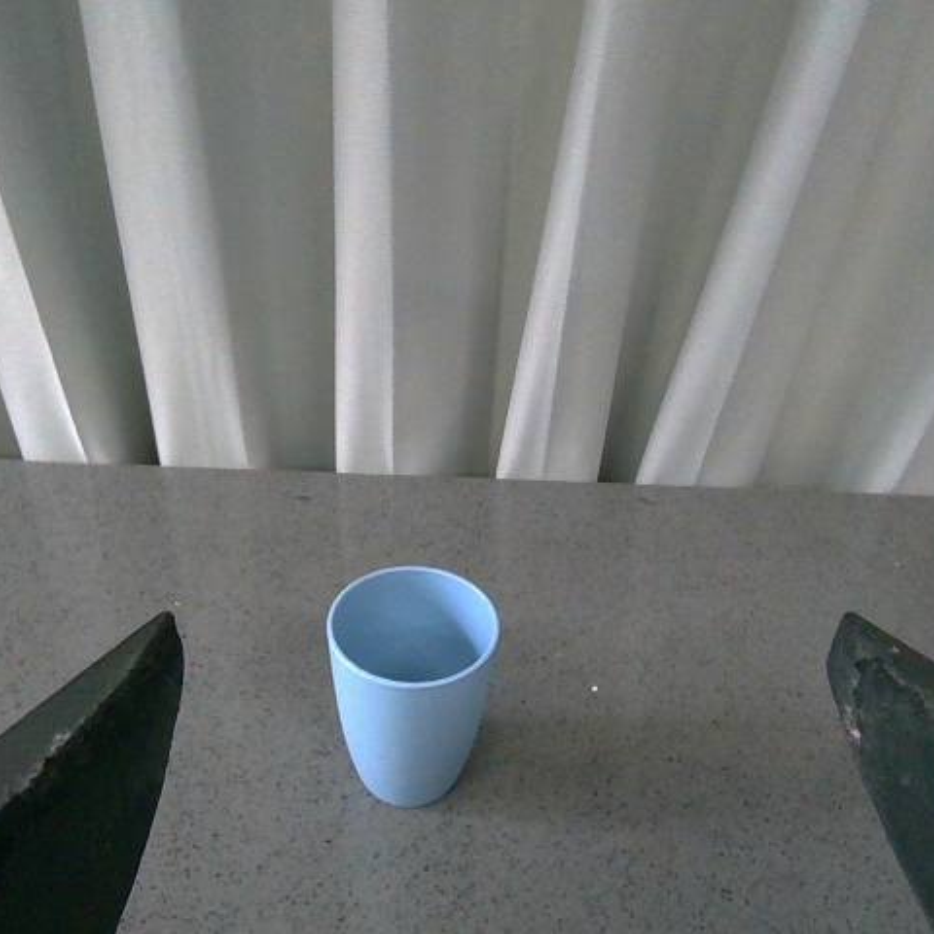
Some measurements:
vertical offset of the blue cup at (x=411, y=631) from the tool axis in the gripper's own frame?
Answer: It's 20.4 cm down.
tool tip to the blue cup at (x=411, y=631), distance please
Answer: The gap is 31.2 cm.
